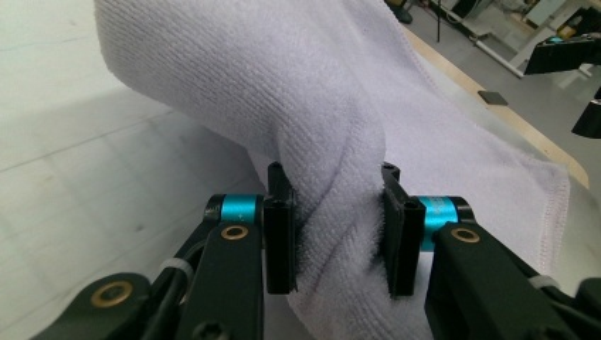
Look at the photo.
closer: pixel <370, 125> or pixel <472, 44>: pixel <370, 125>
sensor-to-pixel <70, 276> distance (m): 0.091
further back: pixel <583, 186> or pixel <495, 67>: pixel <495, 67>
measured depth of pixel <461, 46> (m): 2.469
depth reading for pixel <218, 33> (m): 0.077
